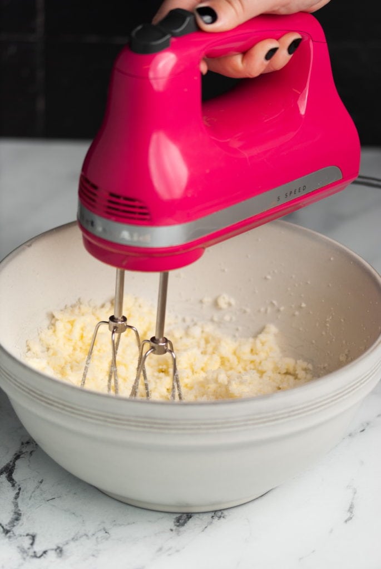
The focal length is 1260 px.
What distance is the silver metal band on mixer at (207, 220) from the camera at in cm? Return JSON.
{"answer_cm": 80.2}
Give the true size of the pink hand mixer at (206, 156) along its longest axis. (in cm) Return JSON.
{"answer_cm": 27.2}
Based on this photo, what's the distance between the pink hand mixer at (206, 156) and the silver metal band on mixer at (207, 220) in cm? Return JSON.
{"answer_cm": 4.1}
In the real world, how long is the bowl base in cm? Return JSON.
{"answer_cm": 11.5}
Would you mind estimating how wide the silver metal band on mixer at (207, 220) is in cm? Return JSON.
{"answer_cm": 1.1}
